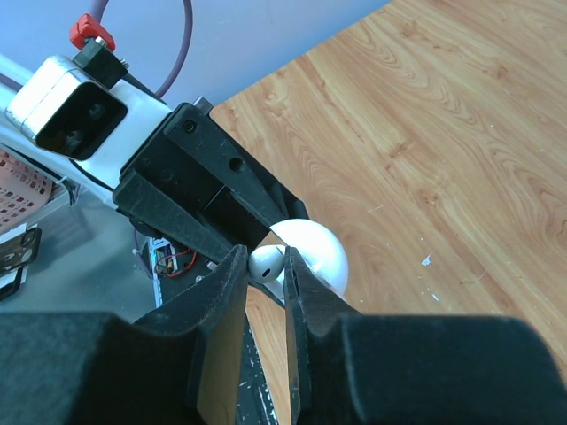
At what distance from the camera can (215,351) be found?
7.9 centimetres

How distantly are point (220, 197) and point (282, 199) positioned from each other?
1.60 inches

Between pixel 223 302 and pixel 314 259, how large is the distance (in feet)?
0.209

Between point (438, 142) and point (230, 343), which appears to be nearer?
point (230, 343)

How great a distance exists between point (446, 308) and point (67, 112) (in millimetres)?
371

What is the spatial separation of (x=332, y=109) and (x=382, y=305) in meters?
0.332

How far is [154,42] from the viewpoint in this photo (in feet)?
1.983

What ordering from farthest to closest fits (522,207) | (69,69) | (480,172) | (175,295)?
(175,295)
(480,172)
(522,207)
(69,69)

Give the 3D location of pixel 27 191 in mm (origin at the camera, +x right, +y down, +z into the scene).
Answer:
(-523, -39, 705)

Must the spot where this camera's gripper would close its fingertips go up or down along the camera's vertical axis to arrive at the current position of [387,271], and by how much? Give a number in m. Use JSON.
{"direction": "down", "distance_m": 0.052}

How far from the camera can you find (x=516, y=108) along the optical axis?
1.459 feet

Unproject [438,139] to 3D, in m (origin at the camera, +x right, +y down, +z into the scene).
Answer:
(0.214, -0.096, 0.466)

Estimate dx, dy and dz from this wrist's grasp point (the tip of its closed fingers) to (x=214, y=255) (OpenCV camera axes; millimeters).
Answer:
(-29, 5, 37)

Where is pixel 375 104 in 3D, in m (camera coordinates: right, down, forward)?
(0.148, -0.166, 0.541)

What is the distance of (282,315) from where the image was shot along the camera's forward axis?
16.69 inches

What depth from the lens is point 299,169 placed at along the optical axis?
1.746 feet

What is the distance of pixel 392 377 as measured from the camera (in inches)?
1.21

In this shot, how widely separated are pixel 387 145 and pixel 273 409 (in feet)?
1.211

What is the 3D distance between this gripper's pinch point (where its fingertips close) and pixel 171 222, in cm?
6.9

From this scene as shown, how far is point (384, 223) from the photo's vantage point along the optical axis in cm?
43.5

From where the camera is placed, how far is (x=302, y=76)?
0.644 m

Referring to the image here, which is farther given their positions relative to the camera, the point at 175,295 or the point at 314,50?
the point at 314,50

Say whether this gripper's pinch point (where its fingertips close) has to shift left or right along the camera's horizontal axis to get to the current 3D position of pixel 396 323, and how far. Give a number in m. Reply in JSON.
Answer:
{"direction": "right", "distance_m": 0.018}

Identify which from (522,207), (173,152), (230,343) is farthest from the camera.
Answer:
(522,207)

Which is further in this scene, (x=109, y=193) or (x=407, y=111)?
(x=407, y=111)

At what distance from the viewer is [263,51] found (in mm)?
678

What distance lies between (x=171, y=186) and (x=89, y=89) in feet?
0.217
